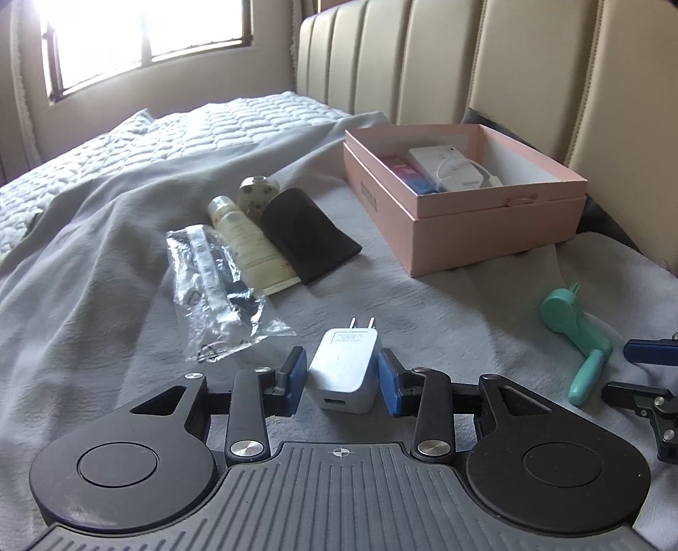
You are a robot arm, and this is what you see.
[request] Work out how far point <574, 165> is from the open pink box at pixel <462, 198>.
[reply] around 20.2 centimetres
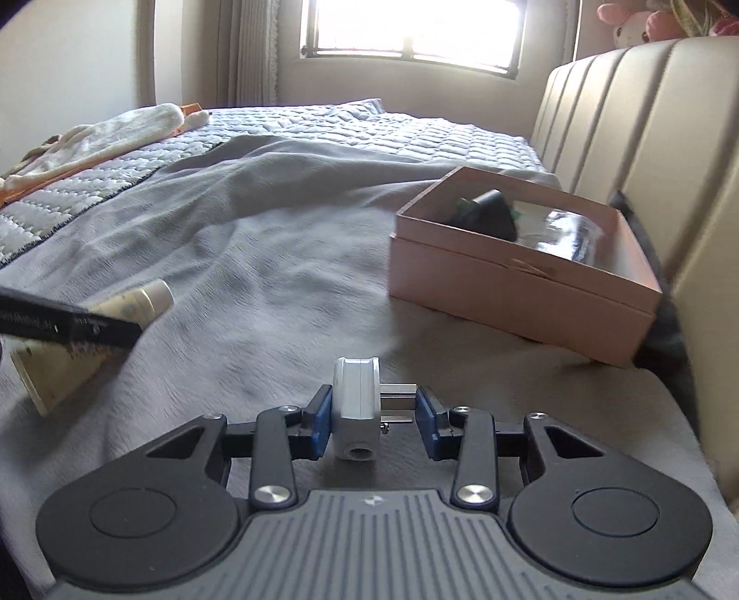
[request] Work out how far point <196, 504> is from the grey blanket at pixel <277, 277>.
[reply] around 24.8 centimetres
